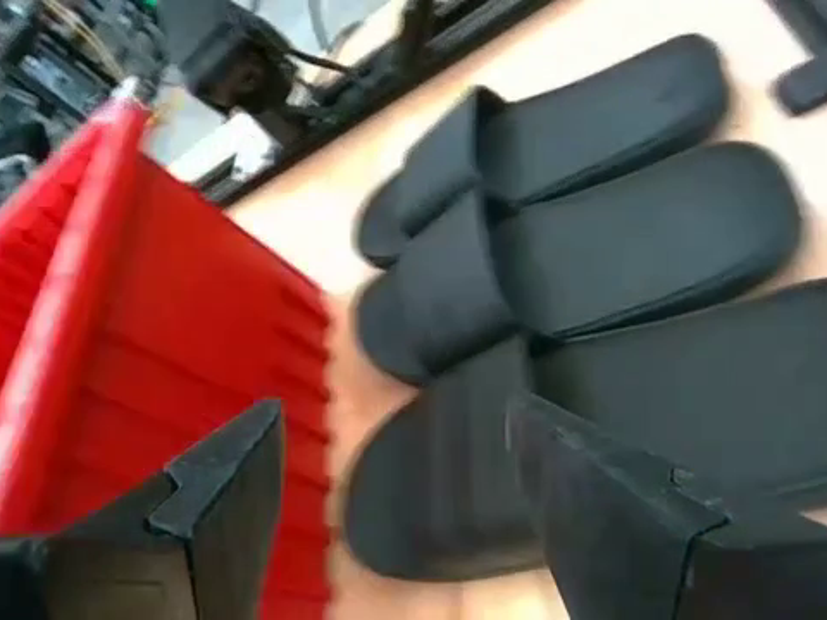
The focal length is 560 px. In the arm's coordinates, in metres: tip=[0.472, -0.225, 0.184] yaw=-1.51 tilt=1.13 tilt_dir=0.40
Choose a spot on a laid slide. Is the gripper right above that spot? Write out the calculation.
Laid slide: at (536, 147)
Spot straight below the gripper: (610, 576)
Error right in the picture ≈ 0.028 m (as if seen from straight overhead; perspective puts the point's pixel left of the landing spot)
Error up in the picture ≈ 0.237 m
Picture right, in the arm's axes = (cos(yaw), sin(yaw)) = (cos(-1.51), sin(-1.51)) = (0.061, -0.998)
Picture up, in the arm's axes = (-sin(yaw), cos(yaw)) = (0.998, 0.061)
Move = error right · picture right + error up · picture up = 0.028 · (0.061, -0.998) + 0.237 · (0.998, 0.061) = (0.238, -0.013) m
New position = tip + move = (0.472, -0.225) + (0.238, -0.013) = (0.710, -0.238) m
Length of the move = √(0.238² + (-0.013)²) = 0.238 m
Lined up (within 0.02 m)? 0.238 ≥ 0.02, so no
